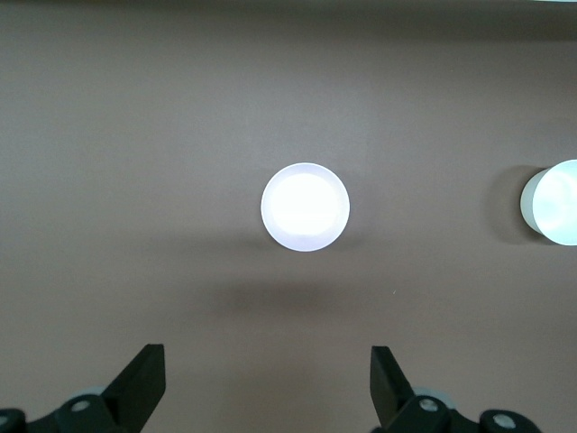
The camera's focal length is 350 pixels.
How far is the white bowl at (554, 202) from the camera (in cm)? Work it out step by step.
True size ≈ 9.9 cm
Edges: (548, 168), (548, 238)
Apparent size = 238 - 168 = 70 px
Distance = focal length * true size / apparent size = 350 * 9.9 / 70 = 49.5 cm
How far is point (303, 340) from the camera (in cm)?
53.4
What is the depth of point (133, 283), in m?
0.523
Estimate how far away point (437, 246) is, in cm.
52.4
